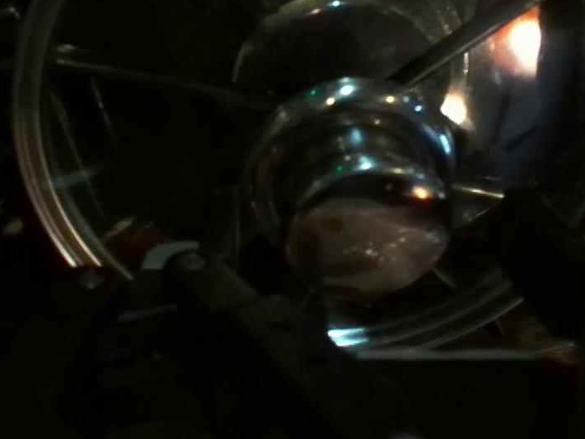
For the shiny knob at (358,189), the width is 56 millimetres.
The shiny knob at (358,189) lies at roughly 151 millimetres from the camera.
